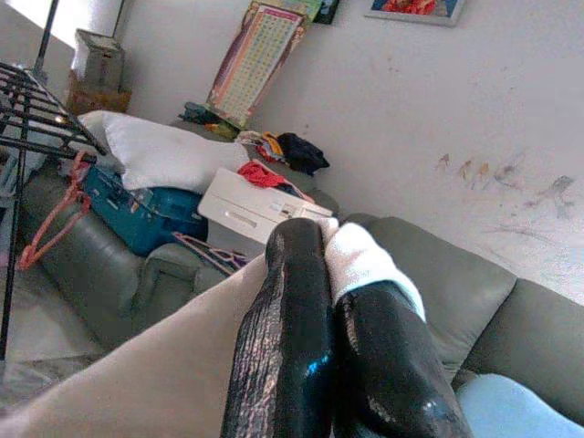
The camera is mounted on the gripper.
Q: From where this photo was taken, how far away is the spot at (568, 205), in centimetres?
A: Approximately 126.9 cm.
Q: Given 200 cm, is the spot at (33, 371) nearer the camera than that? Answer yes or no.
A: yes
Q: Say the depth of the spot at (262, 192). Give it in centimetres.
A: Maybe 126.2 cm.
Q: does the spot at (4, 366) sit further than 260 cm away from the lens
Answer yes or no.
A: no
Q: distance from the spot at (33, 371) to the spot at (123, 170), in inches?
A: It's about 26.9 in.
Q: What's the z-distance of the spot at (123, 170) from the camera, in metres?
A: Depth: 1.191 m.
